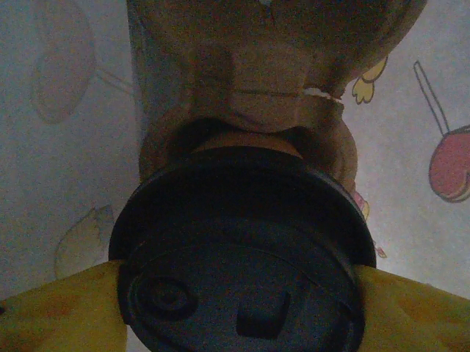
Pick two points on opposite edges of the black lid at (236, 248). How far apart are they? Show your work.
Physical size ≈ 7.9 cm
Edges: (109, 248), (373, 248)
Apparent size = 373 - 109 = 264 px
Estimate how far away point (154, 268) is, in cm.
7.0
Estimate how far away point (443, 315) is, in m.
0.061
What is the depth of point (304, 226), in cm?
6.8
